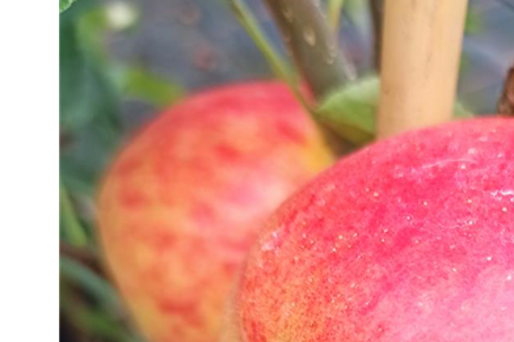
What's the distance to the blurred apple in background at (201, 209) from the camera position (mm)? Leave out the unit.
268

